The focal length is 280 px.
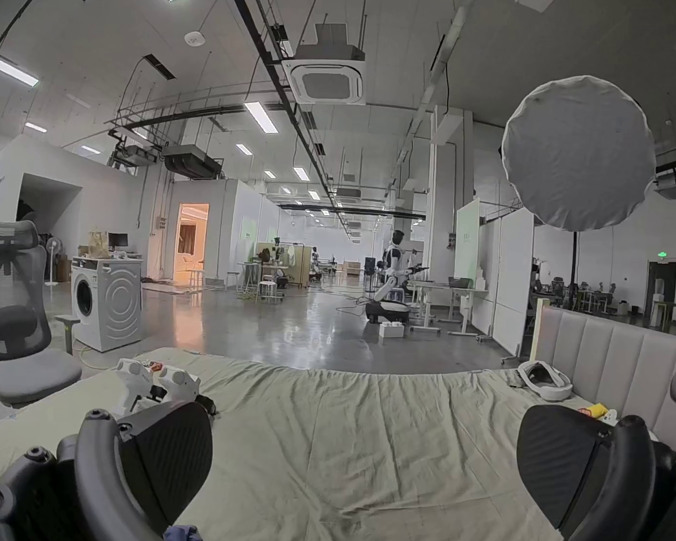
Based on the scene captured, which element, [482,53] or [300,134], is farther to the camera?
[300,134]

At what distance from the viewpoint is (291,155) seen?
7.76 m

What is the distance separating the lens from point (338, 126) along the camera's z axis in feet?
24.10

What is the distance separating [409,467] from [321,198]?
801.6 cm

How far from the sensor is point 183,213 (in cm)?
717.7

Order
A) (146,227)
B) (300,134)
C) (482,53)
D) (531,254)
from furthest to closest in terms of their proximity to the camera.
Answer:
(146,227)
(300,134)
(482,53)
(531,254)

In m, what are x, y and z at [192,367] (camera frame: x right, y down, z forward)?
(-0.642, 0.414, 1.060)

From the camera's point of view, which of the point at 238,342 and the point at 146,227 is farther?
the point at 146,227

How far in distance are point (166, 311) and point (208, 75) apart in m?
5.28

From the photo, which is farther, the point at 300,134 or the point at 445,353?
the point at 300,134

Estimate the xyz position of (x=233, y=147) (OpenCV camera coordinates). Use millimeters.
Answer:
(-3210, -3659, 7455)

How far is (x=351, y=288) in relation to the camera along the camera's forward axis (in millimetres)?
7263

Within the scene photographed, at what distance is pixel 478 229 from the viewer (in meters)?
3.89

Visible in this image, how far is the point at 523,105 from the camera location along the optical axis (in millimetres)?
908

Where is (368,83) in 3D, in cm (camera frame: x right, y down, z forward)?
(60.5, -437.0, 547.4)

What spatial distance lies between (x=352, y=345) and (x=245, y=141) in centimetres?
687.3

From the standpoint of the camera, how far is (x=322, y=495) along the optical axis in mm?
457

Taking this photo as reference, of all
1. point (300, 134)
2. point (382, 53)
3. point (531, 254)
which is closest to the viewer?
point (531, 254)

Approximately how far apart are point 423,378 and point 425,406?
0.26 m

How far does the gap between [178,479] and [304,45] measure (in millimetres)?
3903

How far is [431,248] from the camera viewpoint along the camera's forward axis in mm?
5950

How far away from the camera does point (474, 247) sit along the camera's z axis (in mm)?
3939

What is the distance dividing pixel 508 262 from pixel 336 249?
522.4 cm
